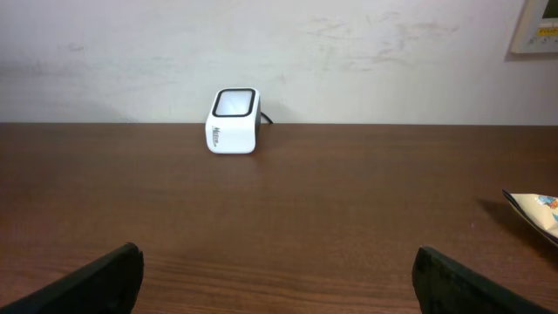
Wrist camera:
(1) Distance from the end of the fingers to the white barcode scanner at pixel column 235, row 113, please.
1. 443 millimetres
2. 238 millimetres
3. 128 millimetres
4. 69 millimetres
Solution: 1
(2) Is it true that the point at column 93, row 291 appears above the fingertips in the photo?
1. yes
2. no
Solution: 2
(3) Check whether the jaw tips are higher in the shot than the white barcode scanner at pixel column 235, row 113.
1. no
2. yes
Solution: 1
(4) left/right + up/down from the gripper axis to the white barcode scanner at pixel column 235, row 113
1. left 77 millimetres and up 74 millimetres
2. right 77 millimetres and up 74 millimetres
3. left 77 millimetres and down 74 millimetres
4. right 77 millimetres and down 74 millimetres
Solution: 3
